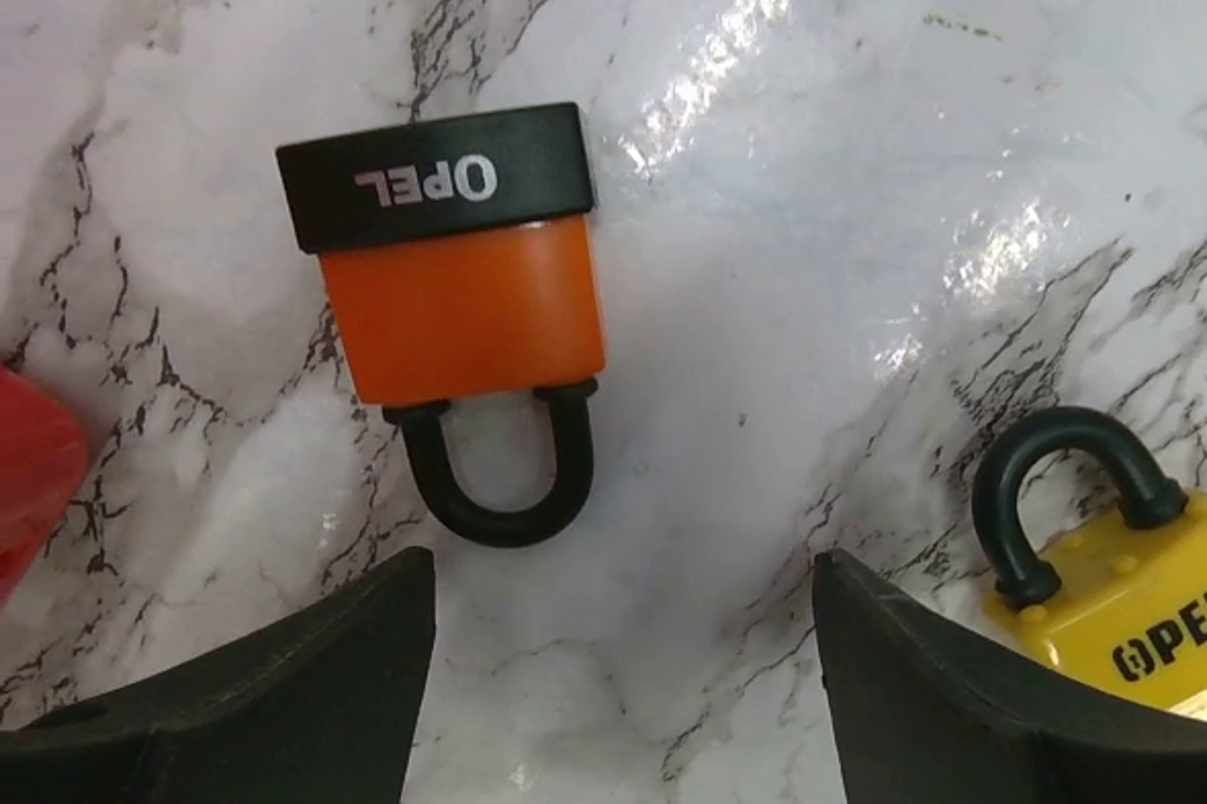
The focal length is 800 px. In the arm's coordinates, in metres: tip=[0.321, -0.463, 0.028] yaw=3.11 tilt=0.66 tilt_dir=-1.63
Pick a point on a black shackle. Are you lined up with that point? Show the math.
Black shackle: pixel (1152, 498)
Going straight down, the gripper lands at: (626, 554)
Error right in the picture: about 0.093 m
Error up in the picture: about 0.015 m
Picture right, in the arm's axes = (cos(yaw), sin(yaw)) = (cos(3.11), sin(3.11)) = (-1.000, 0.032)
Picture up, in the arm's axes = (-sin(yaw), cos(yaw)) = (-0.032, -1.000)
Move = error right * picture right + error up * picture up = 0.093 * (-1.000, 0.032) + 0.015 * (-0.032, -1.000) = (-0.093, -0.012) m
Target = tip + move = (0.321, -0.463) + (-0.093, -0.012) = (0.228, -0.475) m
Distance to move = sqrt((-0.093)^2 + (-0.012)^2) = 0.094 m
Lined up (within 0.02 m)? 0.094 >= 0.02, so no
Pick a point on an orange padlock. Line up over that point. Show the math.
Orange padlock: pixel (442, 230)
Going straight down, the gripper lands at: (626, 554)
Error right in the picture: about -0.025 m
Error up in the picture: about 0.059 m
Picture right, in the arm's axes = (cos(yaw), sin(yaw)) = (cos(3.11), sin(3.11)) = (-1.000, 0.032)
Picture up, in the arm's axes = (-sin(yaw), cos(yaw)) = (-0.032, -1.000)
Move = error right * picture right + error up * picture up = -0.025 * (-1.000, 0.032) + 0.059 * (-0.032, -1.000) = (0.023, -0.060) m
Target = tip + move = (0.321, -0.463) + (0.023, -0.060) = (0.344, -0.523) m
Distance to move = sqrt(0.023^2 + (-0.060)^2) = 0.064 m
Lined up to begin with (within 0.02 m)? 0.064 >= 0.02, so no
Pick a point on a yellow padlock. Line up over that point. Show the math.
Yellow padlock: pixel (1156, 604)
Going straight down, the gripper lands at: (626, 554)
Error right in the picture: about 0.088 m
Error up in the picture: about -0.001 m
Picture right, in the arm's axes = (cos(yaw), sin(yaw)) = (cos(3.11), sin(3.11)) = (-1.000, 0.032)
Picture up, in the arm's axes = (-sin(yaw), cos(yaw)) = (-0.032, -1.000)
Move = error right * picture right + error up * picture up = 0.088 * (-1.000, 0.032) + (-0.001) * (-0.032, -1.000) = (-0.088, 0.004) m
Target = tip + move = (0.321, -0.463) + (-0.088, 0.004) = (0.233, -0.459) m
Distance to move = sqrt((-0.088)^2 + 0.004^2) = 0.088 m
Lined up to begin with (within 0.02 m)? 0.088 >= 0.02, so no
